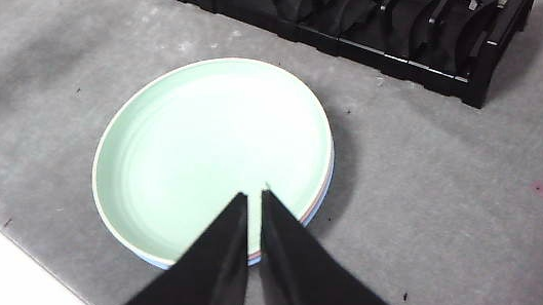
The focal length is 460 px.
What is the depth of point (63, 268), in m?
0.387
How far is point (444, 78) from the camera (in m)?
0.408
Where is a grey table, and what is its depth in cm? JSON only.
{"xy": [450, 180], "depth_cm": 36.8}
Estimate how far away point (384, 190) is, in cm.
37.4
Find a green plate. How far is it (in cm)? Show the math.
Position in the image: (214, 158)
Edges: (93, 168), (334, 156)
Size in pixels = sqrt((334 - 93)**2 + (168 - 156)**2) = 241 px
Physical size ~ 20.3 cm
Distance from the camera = focal length * physical size / size in pixels = 460 * 20.3 / 241 = 38.7 cm
